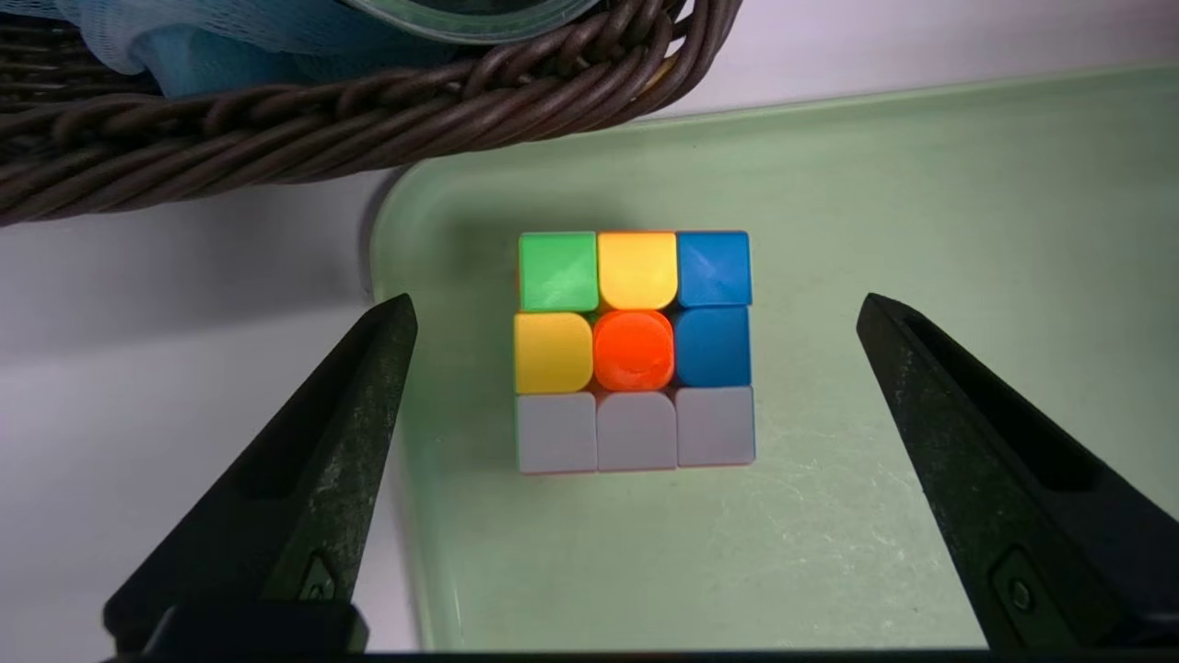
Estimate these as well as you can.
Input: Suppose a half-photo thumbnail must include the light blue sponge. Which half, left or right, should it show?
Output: left
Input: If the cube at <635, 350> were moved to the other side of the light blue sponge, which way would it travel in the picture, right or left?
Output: left
